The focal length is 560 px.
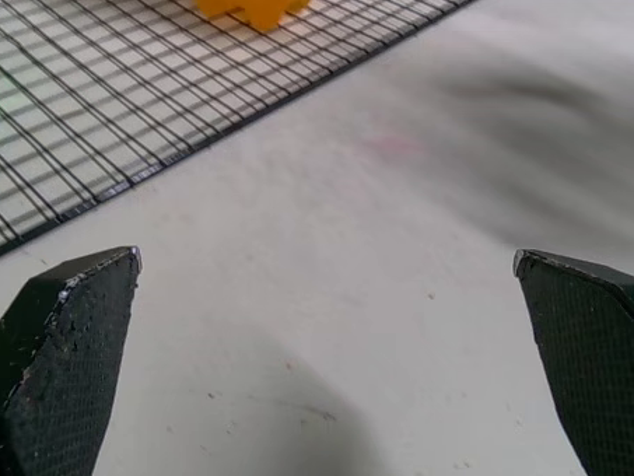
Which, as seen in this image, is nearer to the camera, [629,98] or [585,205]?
[585,205]

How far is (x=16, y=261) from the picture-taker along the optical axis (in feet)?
0.488

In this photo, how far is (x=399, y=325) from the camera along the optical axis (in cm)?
15.0

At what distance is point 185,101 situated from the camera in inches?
8.17

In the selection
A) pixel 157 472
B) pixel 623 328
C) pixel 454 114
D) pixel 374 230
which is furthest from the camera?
pixel 454 114

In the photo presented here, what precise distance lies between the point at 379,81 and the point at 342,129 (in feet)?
0.126

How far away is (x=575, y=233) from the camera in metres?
0.181

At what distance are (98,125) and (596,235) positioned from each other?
0.568ft

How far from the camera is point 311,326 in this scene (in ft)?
0.480

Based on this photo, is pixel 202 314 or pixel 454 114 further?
pixel 454 114

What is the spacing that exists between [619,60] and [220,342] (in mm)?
236

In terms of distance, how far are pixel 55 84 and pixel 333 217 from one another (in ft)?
0.404

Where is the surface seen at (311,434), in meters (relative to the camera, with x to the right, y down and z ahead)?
(-0.001, 0.045, 0.126)

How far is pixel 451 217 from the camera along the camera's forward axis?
18.1 centimetres

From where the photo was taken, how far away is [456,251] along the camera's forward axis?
17.1 cm

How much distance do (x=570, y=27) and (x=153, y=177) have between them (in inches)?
8.96

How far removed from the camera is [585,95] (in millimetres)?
241

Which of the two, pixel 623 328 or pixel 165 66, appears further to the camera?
pixel 165 66

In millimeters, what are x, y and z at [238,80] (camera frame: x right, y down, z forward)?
(-32, -64, 220)

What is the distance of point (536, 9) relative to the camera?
0.962 ft

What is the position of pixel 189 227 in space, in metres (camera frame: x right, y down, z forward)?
(-0.039, -0.003, 0.165)

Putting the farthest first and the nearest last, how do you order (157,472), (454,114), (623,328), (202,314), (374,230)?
(454,114) → (374,230) → (202,314) → (157,472) → (623,328)

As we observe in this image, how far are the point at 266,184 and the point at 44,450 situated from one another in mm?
127
